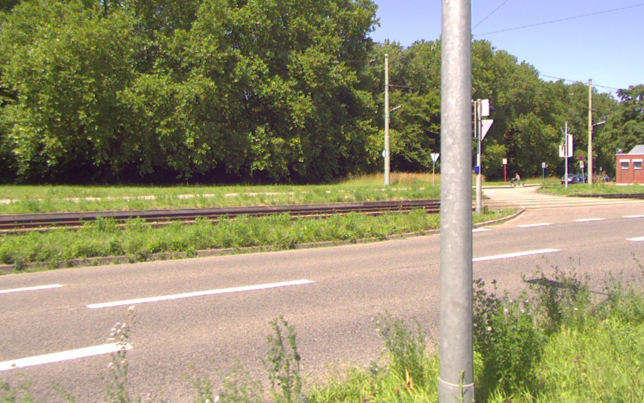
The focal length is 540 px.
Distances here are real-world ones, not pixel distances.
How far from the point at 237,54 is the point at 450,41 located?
42204 millimetres

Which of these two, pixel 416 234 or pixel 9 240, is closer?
pixel 9 240

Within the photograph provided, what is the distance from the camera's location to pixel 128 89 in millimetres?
34626

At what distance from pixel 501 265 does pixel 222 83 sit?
33388 mm

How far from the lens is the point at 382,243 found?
11834 mm

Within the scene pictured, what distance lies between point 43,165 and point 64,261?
1360 inches

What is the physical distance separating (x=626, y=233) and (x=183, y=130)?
30819 millimetres

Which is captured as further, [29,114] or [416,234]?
[29,114]

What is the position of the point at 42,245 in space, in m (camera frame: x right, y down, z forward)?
(-4.86, 0.74, 9.01)

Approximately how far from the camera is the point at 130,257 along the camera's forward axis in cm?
950

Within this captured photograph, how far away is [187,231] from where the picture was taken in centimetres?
1065

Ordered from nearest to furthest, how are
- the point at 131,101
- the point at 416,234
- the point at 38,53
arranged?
the point at 416,234 < the point at 38,53 < the point at 131,101

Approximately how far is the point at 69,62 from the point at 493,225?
1131 inches

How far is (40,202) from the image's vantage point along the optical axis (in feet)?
55.1

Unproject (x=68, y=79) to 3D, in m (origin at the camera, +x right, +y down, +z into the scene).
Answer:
(-16.49, -7.63, 33.37)

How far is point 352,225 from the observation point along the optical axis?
13.1 meters

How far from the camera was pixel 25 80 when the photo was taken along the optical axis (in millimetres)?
34157

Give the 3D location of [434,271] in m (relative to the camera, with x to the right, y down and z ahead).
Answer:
(1.69, 1.00, 8.35)

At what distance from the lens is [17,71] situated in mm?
34833

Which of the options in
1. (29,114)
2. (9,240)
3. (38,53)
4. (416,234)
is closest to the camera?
(9,240)

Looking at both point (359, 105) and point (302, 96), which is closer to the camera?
point (302, 96)

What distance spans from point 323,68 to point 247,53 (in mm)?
8016

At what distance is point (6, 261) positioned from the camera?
27.9ft
